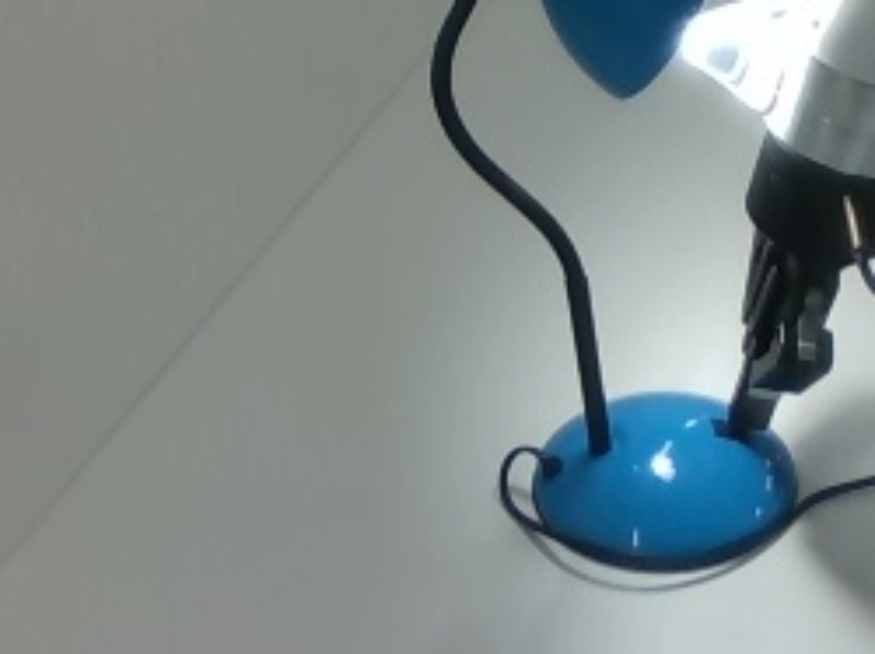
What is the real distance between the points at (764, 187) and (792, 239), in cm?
2.8
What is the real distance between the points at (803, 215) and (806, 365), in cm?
7.3
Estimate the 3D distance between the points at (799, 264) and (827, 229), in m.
0.024
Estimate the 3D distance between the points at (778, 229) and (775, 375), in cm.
7.5
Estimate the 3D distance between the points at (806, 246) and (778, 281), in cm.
3.8
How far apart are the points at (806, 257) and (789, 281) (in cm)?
2.3
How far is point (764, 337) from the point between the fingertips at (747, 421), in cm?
7.0
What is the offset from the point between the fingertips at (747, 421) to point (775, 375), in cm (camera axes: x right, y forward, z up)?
0.5, -8.1, 2.4
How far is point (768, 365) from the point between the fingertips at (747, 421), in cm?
8.5
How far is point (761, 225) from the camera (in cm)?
101.8
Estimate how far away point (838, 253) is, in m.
1.008
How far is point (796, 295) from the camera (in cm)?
102.0
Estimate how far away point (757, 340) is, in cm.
106.7
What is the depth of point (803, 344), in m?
1.019
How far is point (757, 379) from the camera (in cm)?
105.7
